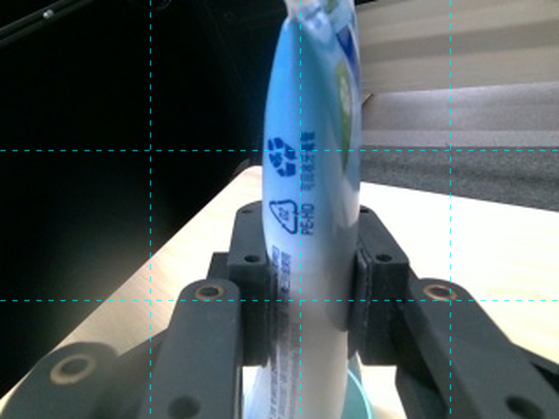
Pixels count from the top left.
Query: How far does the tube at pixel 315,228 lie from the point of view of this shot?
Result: Roughly 7.4 centimetres.
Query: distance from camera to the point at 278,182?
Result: Roughly 7.3 centimetres.
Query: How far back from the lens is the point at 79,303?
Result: Roughly 117.4 centimetres.
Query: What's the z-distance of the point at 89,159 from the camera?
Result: Roughly 112.4 centimetres.
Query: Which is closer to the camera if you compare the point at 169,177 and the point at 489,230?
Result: The point at 489,230.
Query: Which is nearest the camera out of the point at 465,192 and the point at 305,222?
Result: The point at 305,222.
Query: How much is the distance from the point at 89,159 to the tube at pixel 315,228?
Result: Roughly 120.9 centimetres.
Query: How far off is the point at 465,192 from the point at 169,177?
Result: Roughly 103.7 centimetres.
